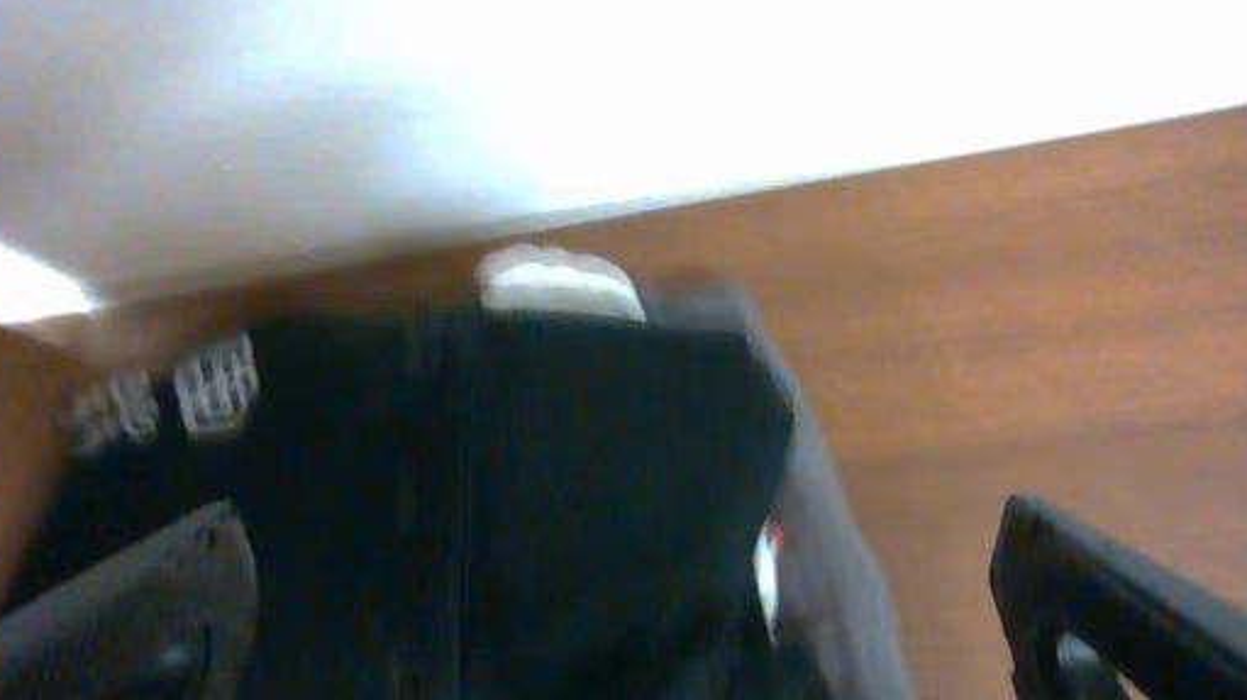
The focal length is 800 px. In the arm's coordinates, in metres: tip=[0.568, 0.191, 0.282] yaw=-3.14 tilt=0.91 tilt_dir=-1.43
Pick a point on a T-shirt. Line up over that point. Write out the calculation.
T-shirt: pixel (479, 481)
Spot straight below the gripper: (718, 602)
Offset right in the picture ≈ -0.073 m
Offset up in the picture ≈ 0.035 m
Picture right, in the arm's axes = (cos(yaw), sin(yaw)) = (cos(-3.14), sin(-3.14)) = (-1.000, -0.002)
Picture up, in the arm's axes = (-sin(yaw), cos(yaw)) = (0.002, -1.000)
Move = offset right × picture right + offset up × picture up = -0.073 × (-1.000, -0.002) + 0.035 × (0.002, -1.000) = (0.073, -0.035) m
New position = tip + move = (0.568, 0.191) + (0.073, -0.035) = (0.641, 0.156) m
Distance to move = √(0.073² + (-0.035)²) = 0.081 m
Lined up to begin with (within 0.02 m)? 0.081 ≥ 0.02, so no
